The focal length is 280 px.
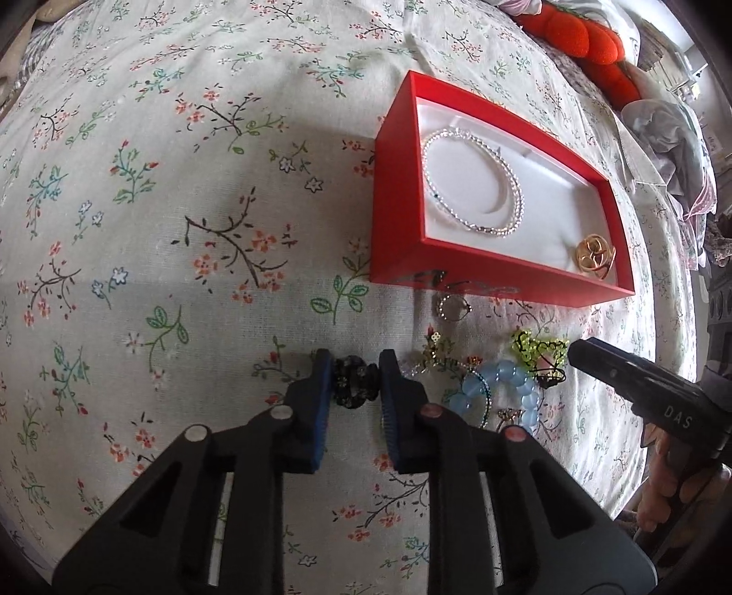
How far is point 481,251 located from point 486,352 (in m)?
0.079

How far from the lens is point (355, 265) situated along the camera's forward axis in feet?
0.447

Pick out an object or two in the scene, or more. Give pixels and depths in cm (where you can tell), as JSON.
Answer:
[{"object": "open red cardboard box", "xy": [397, 246], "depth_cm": 10.1}, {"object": "pale blue bead bracelet", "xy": [499, 388]}, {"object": "floral bedspread", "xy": [183, 229], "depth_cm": 11.2}, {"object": "small black beaded ornament", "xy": [350, 383], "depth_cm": 11.4}, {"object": "silver beaded bracelet", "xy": [473, 183]}, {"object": "gold openwork ring", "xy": [592, 258]}]

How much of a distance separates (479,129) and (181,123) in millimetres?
172

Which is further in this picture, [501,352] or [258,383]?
[501,352]

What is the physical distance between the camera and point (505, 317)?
5.87 inches

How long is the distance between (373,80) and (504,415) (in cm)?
23.4

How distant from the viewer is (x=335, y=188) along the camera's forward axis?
0.141 meters

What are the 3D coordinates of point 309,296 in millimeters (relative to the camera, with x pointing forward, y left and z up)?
(127, 20, -4)

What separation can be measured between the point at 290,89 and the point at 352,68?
0.177 feet

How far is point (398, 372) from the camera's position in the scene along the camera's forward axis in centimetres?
10.0

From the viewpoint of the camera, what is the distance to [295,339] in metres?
0.122

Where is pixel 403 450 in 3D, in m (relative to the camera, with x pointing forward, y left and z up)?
(0.065, -0.013, -0.043)

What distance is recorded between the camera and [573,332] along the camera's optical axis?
0.164 metres

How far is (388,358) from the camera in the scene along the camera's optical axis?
109 millimetres

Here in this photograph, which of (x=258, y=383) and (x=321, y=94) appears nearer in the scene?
(x=258, y=383)

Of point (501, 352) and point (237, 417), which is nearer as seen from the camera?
point (237, 417)

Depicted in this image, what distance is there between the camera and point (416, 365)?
13.7 cm
